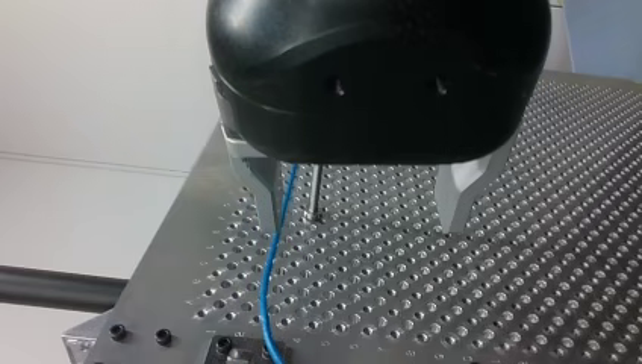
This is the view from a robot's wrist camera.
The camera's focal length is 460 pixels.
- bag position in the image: Bag not found.
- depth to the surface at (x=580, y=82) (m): 0.832
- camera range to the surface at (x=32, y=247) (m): 1.319
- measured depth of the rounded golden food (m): Not visible.
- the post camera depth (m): 0.426
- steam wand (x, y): No steam wand visible.
